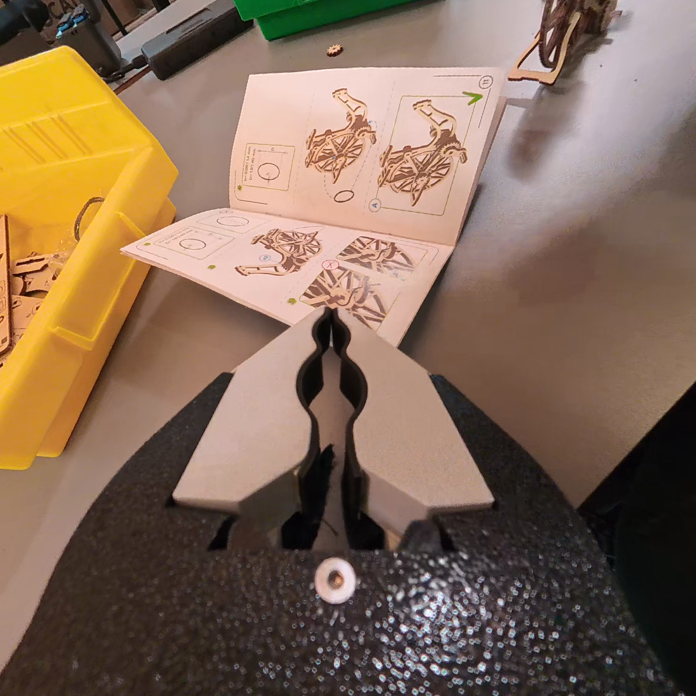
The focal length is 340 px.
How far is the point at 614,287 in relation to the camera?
0.510ft

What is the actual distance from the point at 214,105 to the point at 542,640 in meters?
0.419

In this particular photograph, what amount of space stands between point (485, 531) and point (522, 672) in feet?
0.065

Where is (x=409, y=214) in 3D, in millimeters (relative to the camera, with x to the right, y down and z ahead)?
(34, -74, 189)

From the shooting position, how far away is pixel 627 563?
0.457 feet

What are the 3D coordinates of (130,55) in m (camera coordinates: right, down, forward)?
(-0.296, -0.399, 0.442)

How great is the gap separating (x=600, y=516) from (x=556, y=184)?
0.530 ft

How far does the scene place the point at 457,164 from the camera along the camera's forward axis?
17.9 centimetres

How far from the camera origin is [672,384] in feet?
0.440

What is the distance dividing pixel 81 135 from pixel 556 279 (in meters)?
0.295

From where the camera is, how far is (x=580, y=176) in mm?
186

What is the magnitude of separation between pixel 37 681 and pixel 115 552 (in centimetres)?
1.6

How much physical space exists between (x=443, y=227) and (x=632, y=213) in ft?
0.283

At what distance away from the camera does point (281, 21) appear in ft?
1.091

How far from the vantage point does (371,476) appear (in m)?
0.069

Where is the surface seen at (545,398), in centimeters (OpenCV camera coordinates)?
(7.9, 2.0, 14.2)

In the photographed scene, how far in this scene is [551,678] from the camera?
4.3cm

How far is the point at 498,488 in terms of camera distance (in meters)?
0.069
